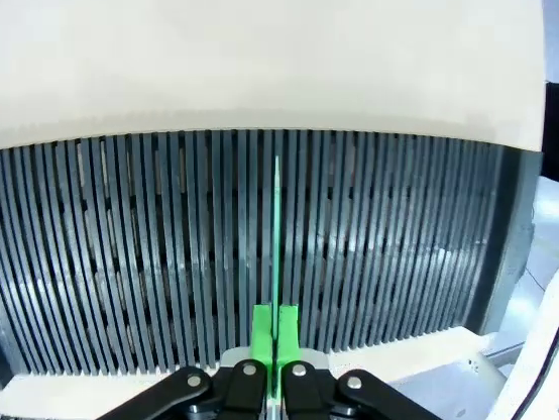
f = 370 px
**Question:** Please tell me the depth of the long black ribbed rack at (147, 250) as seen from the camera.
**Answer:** 9 in

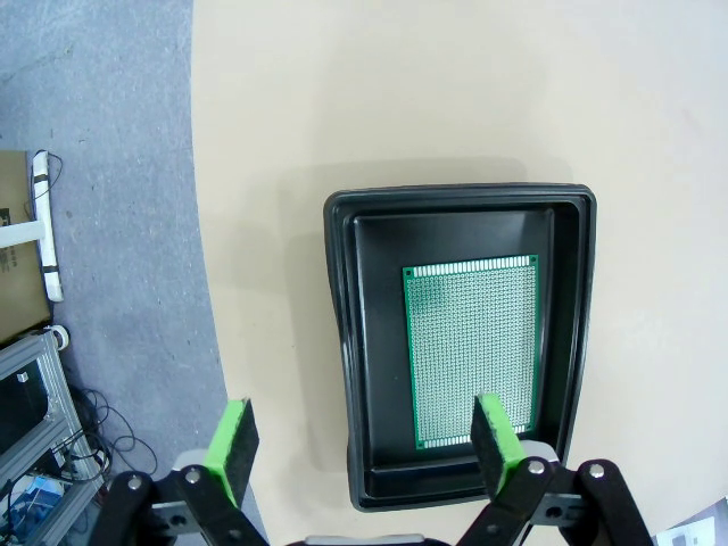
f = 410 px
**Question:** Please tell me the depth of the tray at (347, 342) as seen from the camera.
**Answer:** 8 in

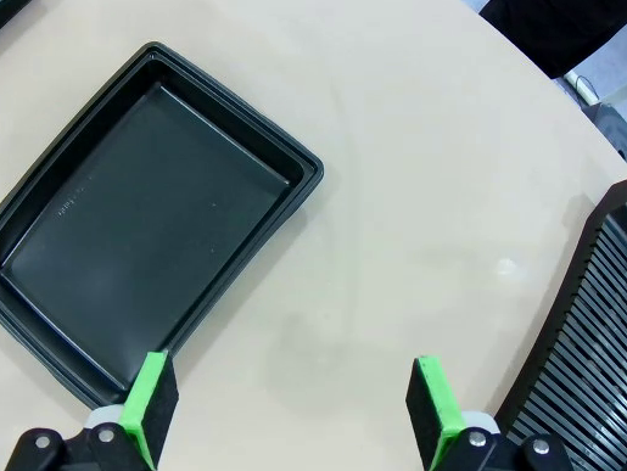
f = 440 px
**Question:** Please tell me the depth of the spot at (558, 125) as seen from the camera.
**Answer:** 14 in

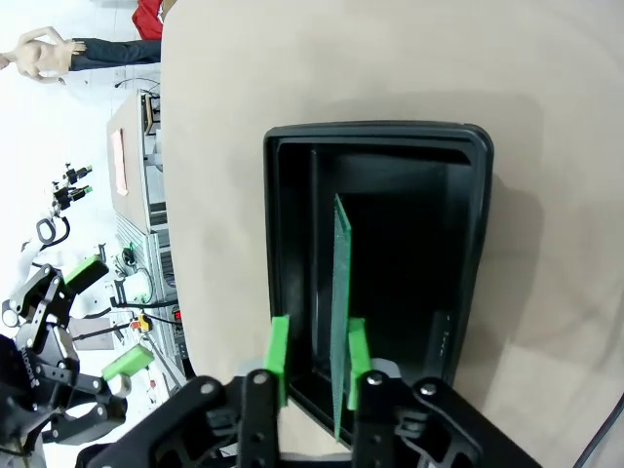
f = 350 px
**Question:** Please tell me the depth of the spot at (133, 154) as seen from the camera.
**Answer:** 52 in

